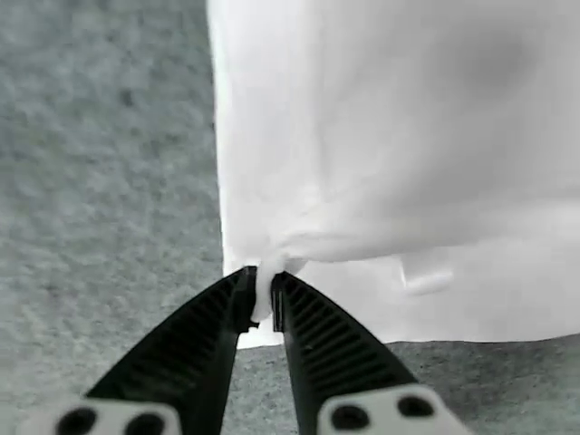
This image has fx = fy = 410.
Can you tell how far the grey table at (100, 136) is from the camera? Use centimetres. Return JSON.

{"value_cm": 10.6}

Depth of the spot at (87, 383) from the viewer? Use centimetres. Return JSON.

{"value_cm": 17.7}

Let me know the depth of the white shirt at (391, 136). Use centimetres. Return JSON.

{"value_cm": 11.1}

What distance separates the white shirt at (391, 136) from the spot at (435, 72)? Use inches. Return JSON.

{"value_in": 0.7}

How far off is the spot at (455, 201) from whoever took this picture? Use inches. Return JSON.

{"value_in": 4.9}

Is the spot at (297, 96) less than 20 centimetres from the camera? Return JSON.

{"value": true}

